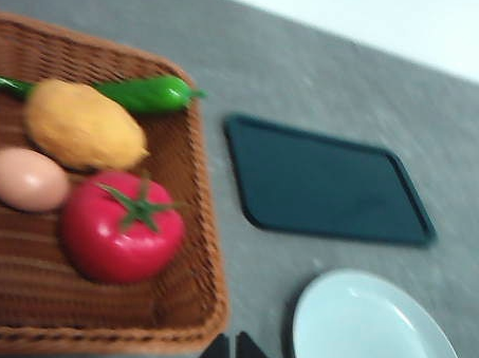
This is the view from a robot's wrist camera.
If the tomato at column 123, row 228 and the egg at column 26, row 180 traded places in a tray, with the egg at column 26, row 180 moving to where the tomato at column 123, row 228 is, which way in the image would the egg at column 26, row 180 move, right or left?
Right.
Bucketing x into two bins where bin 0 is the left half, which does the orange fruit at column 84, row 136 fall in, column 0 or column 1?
Column 0.
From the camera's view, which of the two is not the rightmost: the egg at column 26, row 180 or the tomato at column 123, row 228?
The egg.
